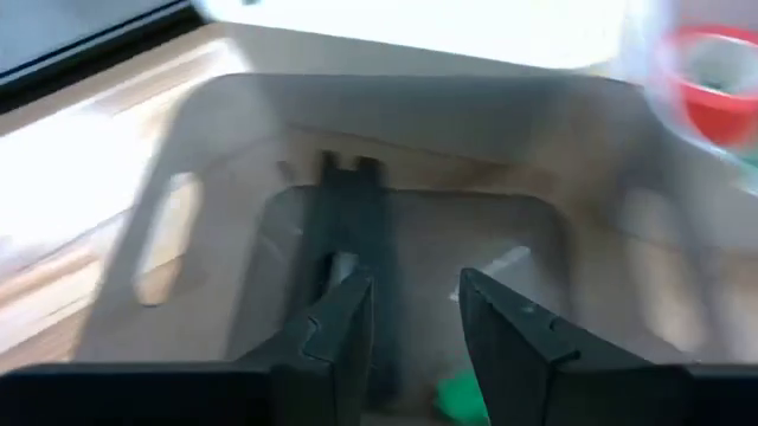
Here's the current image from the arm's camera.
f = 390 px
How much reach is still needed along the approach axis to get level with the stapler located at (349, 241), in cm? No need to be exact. 10 centimetres
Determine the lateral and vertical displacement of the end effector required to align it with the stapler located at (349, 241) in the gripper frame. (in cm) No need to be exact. left 3 centimetres, down 3 centimetres
